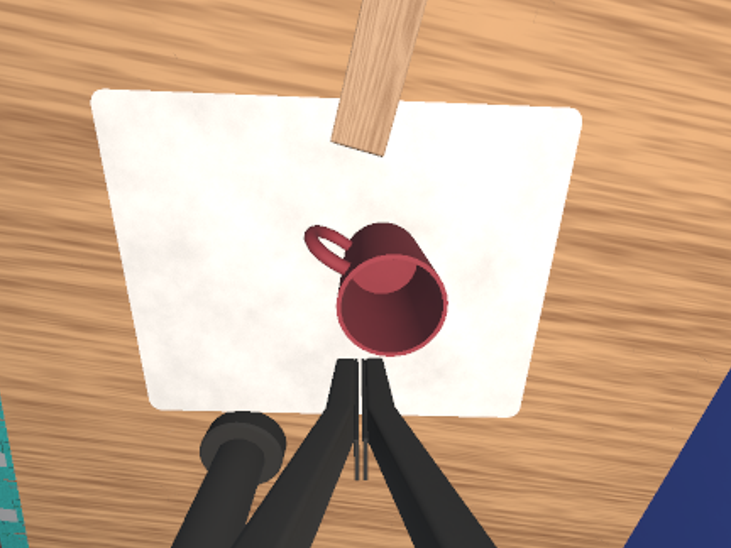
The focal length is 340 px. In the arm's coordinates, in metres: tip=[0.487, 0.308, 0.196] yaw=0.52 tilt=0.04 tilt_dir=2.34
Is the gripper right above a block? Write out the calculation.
Block: at (379, 58)
Going straight down, the gripper lands at: (360, 247)
Gap right in the picture ≈ 0.015 m
Gap up in the picture ≈ 0.143 m
Picture right, in the arm's axes = (cos(yaw), sin(yaw)) = (cos(0.52), sin(0.52)) = (0.868, 0.497)
Picture up, in the arm's axes = (-sin(yaw), cos(yaw)) = (-0.497, 0.868)
Move = gap right × picture right + gap up × picture up = 0.015 × (0.868, 0.497) + 0.143 × (-0.497, 0.868) = (-0.058, 0.132) m
New position = tip + move = (0.487, 0.308) + (-0.058, 0.132) = (0.429, 0.440) m
Length of the move = √((-0.058)² + 0.132²) = 0.144 m
Lined up (within 0.02 m)? 0.144 ≥ 0.02, so no
